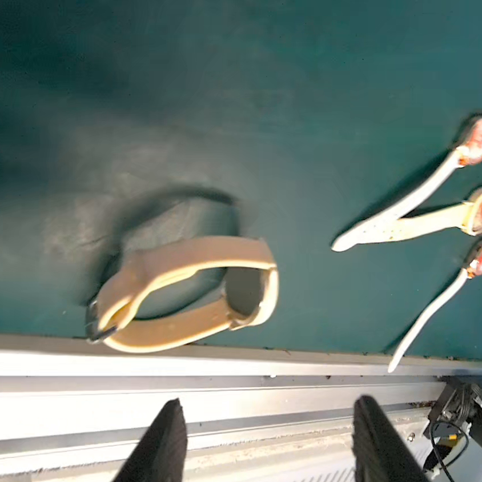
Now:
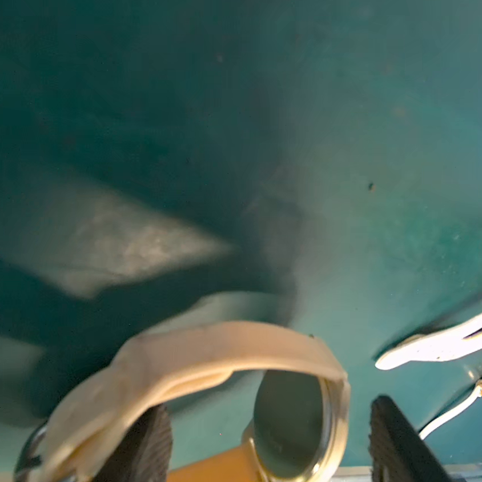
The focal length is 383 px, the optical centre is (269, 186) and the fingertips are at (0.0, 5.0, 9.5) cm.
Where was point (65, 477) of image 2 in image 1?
[113, 328]
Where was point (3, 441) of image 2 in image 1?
[72, 309]
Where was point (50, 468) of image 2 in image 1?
[103, 322]
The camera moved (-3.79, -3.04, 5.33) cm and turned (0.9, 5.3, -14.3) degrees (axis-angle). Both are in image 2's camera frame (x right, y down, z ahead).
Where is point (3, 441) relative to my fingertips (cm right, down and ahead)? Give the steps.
Same point in image 1: (72, 309)
Lens distortion: small
Without the rotation = (72, 309) rotated by (-0.9, -5.3, 14.3) degrees = (-3, 263)
Parallax in y = 263 - 441 = -178 px
Pixels from centre = 263 - 186 = 77 px
Depth = (focal length * move down - pixels from centre * move ahead) / parallax = (383 * (-3.04) - 77 * 5.33) / (-178) = (-1164.32 - 410.41) / (-178) = -1574.73 / (-178) = 8.8 cm
Right of the camera: about -6.1 cm
Down from the camera: about 5.5 cm
From the fingertips = (right, down, depth) - fingertips = (-6.1, 5.5, 8.8) - (0.0, 5.0, 9.5) = (-6.1, 0.5, -0.7) cm
Between the fingers? no
